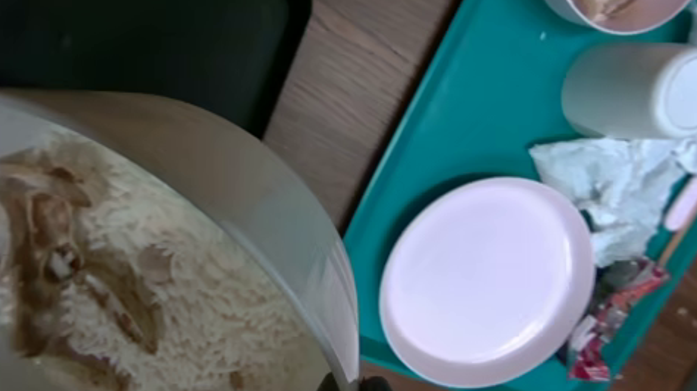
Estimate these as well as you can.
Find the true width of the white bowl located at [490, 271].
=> Approx. 7.3 in.
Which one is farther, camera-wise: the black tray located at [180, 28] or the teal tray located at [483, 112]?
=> The teal tray.
